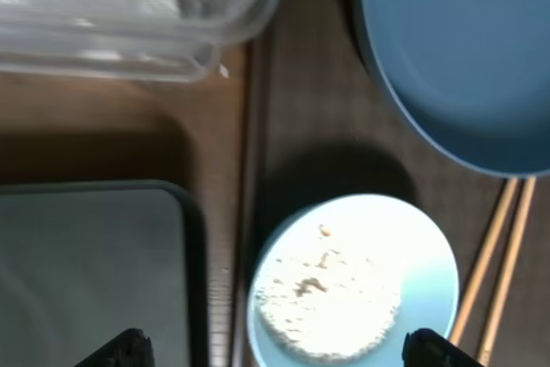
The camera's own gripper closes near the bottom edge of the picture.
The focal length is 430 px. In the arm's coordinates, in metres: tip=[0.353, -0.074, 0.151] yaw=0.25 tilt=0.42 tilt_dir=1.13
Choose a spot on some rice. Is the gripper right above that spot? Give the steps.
Rice: pixel (328, 293)
Where the gripper would land: (199, 222)
Offset right in the image ≈ 0.075 m
Offset up in the image ≈ -0.044 m
Image right, in the arm's axes = (cos(yaw), sin(yaw)) = (cos(0.25), sin(0.25)) = (0.969, 0.247)
Image up, in the arm's axes = (-sin(yaw), cos(yaw)) = (-0.247, 0.969)
Move = offset right * image right + offset up * image up = 0.075 * (0.969, 0.247) + (-0.044) * (-0.247, 0.969) = (0.084, -0.024) m
Target = tip + move = (0.353, -0.074) + (0.084, -0.024) = (0.437, -0.098) m
Distance to move = sqrt(0.084^2 + (-0.024)^2) = 0.087 m
Lined up (within 0.02 m)? 0.087 >= 0.02, so no
